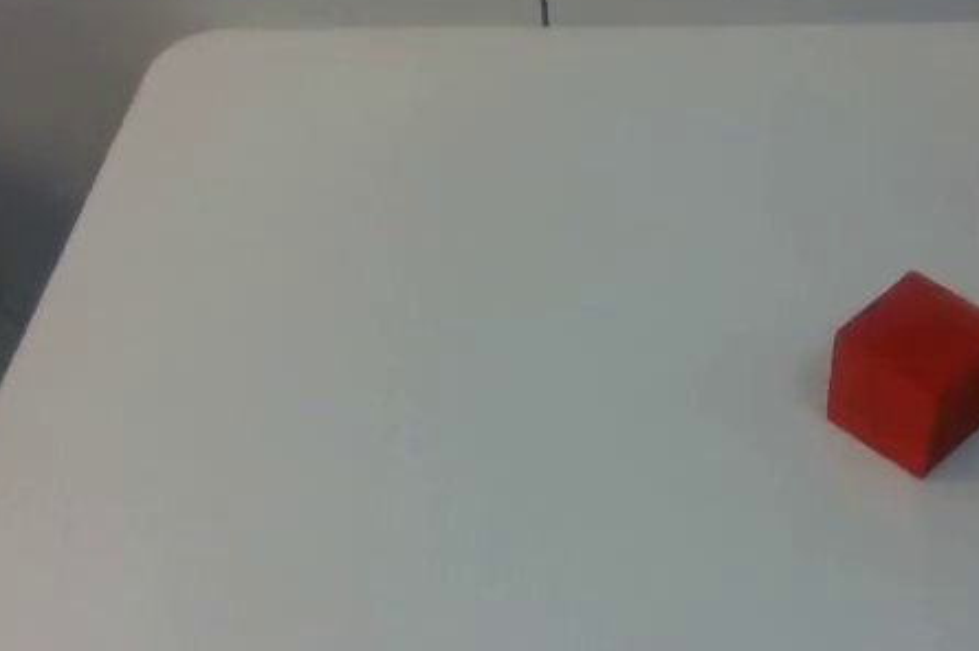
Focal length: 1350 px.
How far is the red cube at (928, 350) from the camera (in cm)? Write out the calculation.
True span ≈ 6.8 cm
Edge pixels: (868, 447), (961, 298)
Span in pixels = √((961 - 868)² + (447 - 298)²) = 176 px
Depth = focal length × true span / span in pixels = 1350 × 6.8 / 176 = 52.2 cm
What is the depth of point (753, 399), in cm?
56.8
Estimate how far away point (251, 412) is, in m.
0.576
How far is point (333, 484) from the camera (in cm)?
54.8
